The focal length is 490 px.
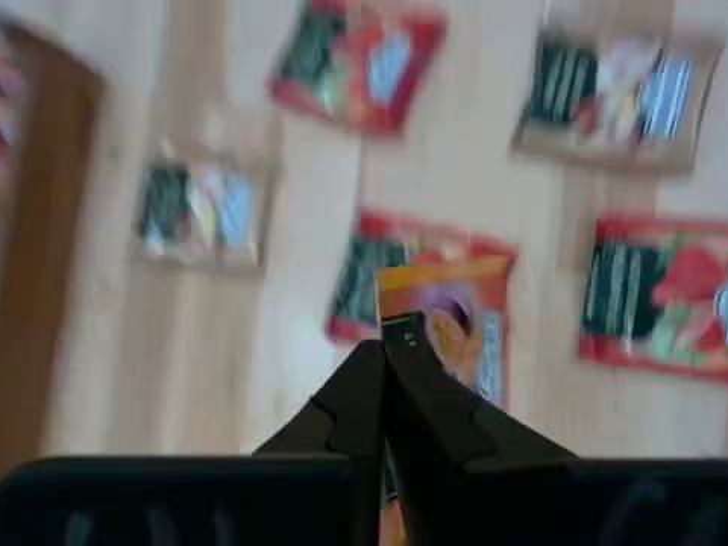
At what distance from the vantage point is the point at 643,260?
21.2 centimetres

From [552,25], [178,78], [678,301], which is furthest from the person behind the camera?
[178,78]

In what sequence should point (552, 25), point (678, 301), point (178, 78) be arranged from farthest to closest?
1. point (178, 78)
2. point (552, 25)
3. point (678, 301)

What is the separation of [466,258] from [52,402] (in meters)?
0.242

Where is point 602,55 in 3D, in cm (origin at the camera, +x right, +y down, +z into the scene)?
(10.6, -9.7, 22.3)

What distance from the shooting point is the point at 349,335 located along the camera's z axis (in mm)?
236

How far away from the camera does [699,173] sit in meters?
0.215

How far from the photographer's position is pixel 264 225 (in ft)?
0.826

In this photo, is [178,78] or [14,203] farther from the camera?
[178,78]

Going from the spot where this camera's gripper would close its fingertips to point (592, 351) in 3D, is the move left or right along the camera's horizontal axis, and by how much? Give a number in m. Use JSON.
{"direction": "right", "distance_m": 0.093}

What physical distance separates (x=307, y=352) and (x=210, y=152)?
120 millimetres

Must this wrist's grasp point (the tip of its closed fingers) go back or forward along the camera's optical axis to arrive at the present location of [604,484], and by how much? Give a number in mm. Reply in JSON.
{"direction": "back", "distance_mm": 74}

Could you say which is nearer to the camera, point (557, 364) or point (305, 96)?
point (557, 364)

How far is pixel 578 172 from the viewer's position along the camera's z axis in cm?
22.5

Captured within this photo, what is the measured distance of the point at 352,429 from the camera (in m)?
0.065

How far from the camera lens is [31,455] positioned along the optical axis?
259mm

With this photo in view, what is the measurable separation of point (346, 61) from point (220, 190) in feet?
0.305

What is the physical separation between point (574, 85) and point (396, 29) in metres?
0.090

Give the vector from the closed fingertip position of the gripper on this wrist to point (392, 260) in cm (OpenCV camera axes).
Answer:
(0.8, -2.6, 12.5)

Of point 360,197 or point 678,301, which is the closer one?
point 678,301

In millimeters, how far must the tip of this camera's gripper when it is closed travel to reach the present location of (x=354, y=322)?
126

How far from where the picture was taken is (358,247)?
0.240 metres

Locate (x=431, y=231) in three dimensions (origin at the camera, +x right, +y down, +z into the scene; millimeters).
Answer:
(31, -20, 234)

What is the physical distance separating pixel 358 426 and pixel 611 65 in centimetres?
22.1

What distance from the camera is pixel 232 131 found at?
264 mm

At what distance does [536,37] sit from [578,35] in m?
0.019

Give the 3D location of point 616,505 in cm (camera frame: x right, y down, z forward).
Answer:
(1.8, 1.7, 3.6)
